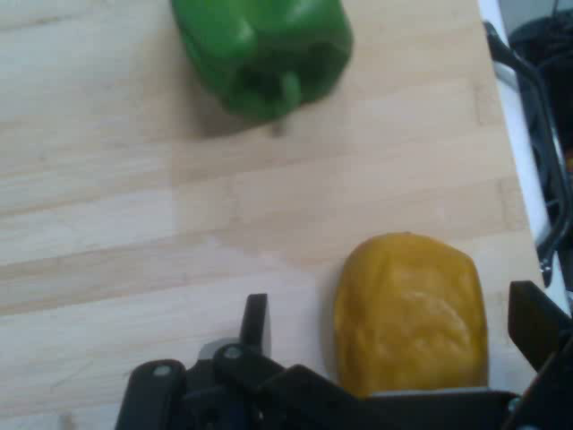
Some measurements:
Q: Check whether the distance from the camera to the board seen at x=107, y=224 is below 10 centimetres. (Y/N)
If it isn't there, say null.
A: N.
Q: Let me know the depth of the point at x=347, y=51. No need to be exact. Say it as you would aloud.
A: Twenty-three centimetres.
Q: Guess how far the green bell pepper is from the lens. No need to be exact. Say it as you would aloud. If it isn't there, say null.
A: Twenty centimetres.
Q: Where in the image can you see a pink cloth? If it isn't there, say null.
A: null
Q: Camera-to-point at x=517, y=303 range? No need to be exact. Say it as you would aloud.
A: Seventeen centimetres.
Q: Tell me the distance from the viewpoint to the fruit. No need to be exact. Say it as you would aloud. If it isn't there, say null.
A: Twenty centimetres.
